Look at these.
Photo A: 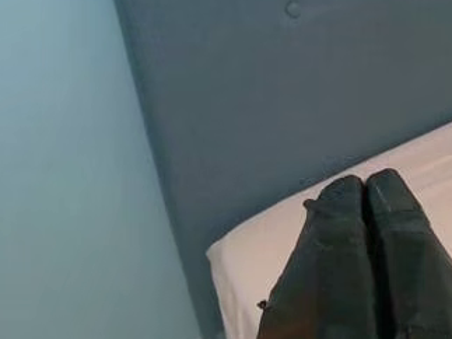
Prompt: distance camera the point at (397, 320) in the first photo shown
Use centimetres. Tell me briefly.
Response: Its depth is about 7.0 centimeters.

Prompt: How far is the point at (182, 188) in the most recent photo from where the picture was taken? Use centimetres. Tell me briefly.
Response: I'd estimate 83.1 centimeters.

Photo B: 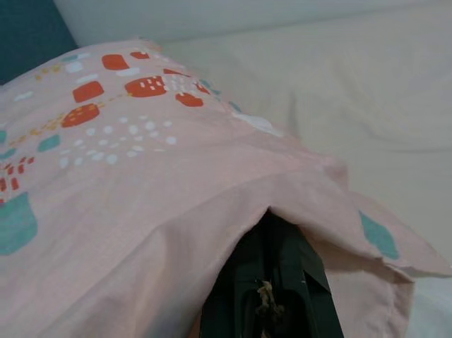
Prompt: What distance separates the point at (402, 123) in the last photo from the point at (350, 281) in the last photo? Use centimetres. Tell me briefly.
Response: I'd say 35.9 centimeters.

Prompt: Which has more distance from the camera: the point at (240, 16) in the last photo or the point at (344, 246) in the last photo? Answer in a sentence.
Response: The point at (240, 16) in the last photo is further away.

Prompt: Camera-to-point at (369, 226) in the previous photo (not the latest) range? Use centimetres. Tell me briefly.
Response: Estimated at 8.5 centimeters.

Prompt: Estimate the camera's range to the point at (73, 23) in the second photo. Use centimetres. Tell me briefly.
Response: Its depth is about 89.3 centimeters.

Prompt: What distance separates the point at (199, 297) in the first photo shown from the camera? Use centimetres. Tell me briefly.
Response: The depth is 94.4 centimeters.

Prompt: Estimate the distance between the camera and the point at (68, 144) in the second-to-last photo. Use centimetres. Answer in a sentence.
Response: The point at (68, 144) in the second-to-last photo sits about 85.9 centimeters away.

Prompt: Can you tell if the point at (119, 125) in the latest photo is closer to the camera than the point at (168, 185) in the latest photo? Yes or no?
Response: no

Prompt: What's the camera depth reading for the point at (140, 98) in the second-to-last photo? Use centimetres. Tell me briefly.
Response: Around 81.2 centimeters.

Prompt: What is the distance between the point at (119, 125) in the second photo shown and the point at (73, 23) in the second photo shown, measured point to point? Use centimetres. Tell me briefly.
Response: approx 91.7 centimeters

